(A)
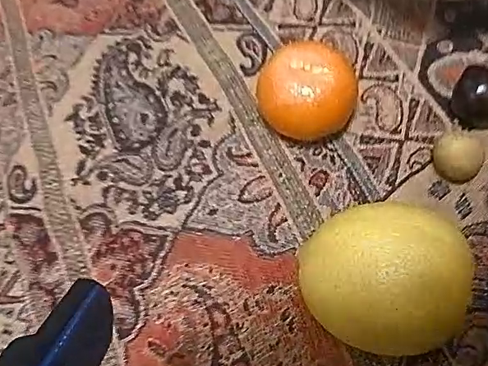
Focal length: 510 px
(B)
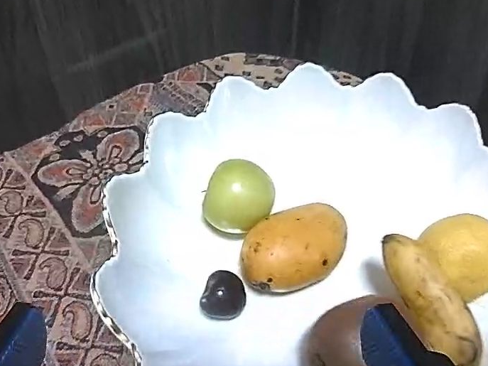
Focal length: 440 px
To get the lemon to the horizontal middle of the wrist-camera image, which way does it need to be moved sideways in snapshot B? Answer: Left.
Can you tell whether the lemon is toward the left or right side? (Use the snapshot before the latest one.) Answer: Right.
